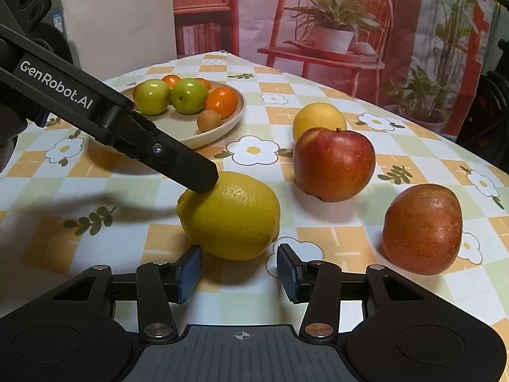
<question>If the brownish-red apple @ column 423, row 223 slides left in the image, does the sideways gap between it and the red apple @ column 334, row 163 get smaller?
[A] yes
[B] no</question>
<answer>A</answer>
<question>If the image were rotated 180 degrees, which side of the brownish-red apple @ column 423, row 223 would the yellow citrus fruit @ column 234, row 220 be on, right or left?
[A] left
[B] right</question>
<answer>B</answer>
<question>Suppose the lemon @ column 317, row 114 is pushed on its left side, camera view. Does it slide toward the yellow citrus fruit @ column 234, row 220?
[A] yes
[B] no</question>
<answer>B</answer>
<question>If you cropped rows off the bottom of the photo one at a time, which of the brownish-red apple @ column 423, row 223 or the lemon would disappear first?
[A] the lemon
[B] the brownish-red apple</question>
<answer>B</answer>
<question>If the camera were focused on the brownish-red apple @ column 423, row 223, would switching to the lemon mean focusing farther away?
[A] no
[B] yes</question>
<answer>B</answer>
